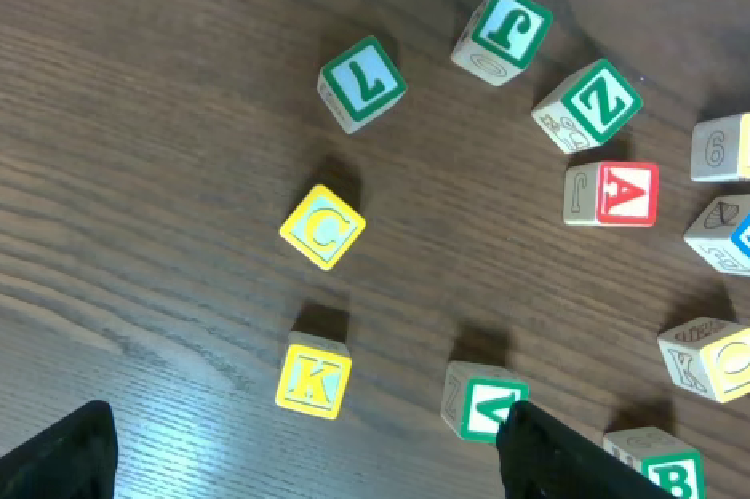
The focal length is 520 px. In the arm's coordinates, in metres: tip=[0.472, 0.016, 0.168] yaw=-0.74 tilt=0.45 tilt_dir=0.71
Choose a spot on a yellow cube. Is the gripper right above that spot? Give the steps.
Yellow cube: pixel (323, 226)
Where the gripper would land: (283, 310)
Error right in the image ≈ 0.018 m
Error up in the image ≈ 0.043 m
Image right, in the arm's axes = (cos(yaw), sin(yaw)) = (cos(-0.74), sin(-0.74)) = (0.738, -0.674)
Image up, in the arm's axes = (-sin(yaw), cos(yaw)) = (0.674, 0.738)
Move = error right × image right + error up × image up = 0.018 × (0.738, -0.674) + 0.043 × (0.674, 0.738) = (0.042, 0.020) m
Goal = tip + move = (0.472, 0.016) + (0.042, 0.020) = (0.514, 0.036) m
Length of the move = √(0.042² + 0.020²) = 0.047 m
Lined up (within 0.02 m)? 0.047 ≥ 0.02, so no
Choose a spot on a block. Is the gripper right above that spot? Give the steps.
Block: pixel (746, 234)
Where the gripper would land: (283, 310)
Error right in the image ≈ 0.220 m
Error up in the image ≈ 0.042 m
Image right, in the arm's axes = (cos(yaw), sin(yaw)) = (cos(-0.74), sin(-0.74)) = (0.738, -0.674)
Image up, in the arm's axes = (-sin(yaw), cos(yaw)) = (0.674, 0.738)
Move = error right × image right + error up × image up = 0.220 × (0.738, -0.674) + 0.042 × (0.674, 0.738) = (0.191, -0.117) m
Goal = tip + move = (0.472, 0.016) + (0.191, -0.117) = (0.663, -0.101) m
Length of the move = √(0.191² + (-0.117)²) = 0.224 m
Lined up (within 0.02 m)? 0.224 ≥ 0.02, so no
